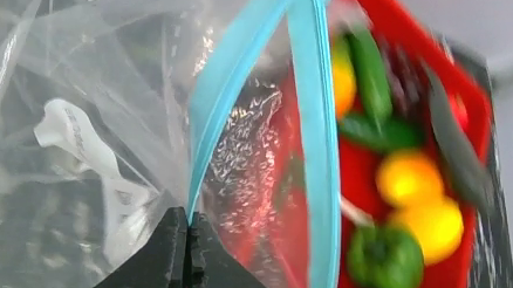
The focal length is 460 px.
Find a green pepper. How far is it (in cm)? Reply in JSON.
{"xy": [385, 256], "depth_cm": 46.9}
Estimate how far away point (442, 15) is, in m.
0.68
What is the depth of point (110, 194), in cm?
38.0
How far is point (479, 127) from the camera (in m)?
0.60
